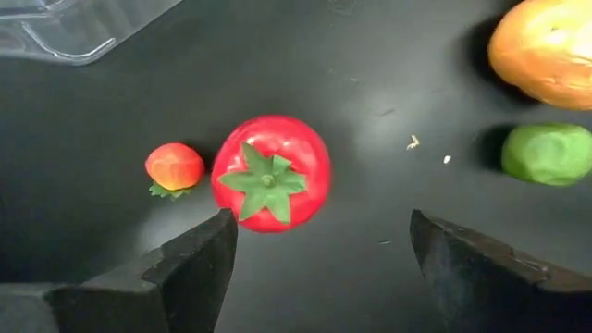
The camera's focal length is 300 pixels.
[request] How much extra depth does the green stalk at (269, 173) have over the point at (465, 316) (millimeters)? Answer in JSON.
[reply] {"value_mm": 76}
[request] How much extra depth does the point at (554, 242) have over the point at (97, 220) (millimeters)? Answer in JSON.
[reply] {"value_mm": 32}
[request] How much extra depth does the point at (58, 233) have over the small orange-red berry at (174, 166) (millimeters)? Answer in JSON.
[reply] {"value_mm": 33}
